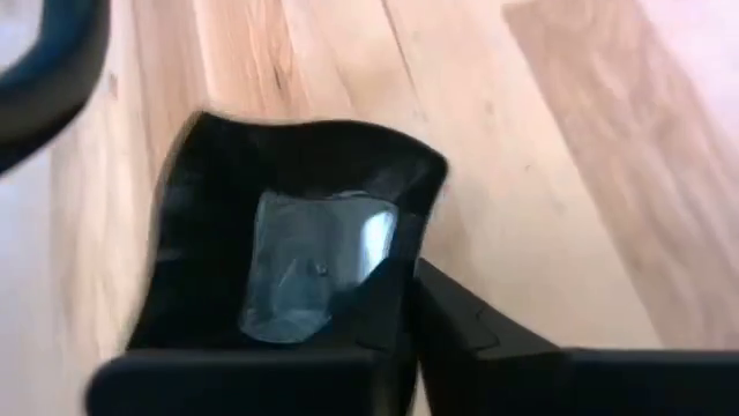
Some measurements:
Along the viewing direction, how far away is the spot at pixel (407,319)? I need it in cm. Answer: 9.6
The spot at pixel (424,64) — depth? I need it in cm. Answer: 15.2
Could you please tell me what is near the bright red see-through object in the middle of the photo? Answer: The see-through object isn't red; it looks clear or greyish, and there is a black item around it.
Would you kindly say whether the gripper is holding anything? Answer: I can't see it clearly holding anything, though its dark parts at the bottom hide some of the view.
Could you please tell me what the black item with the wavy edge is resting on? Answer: A light wooden surface
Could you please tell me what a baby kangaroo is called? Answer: A joey
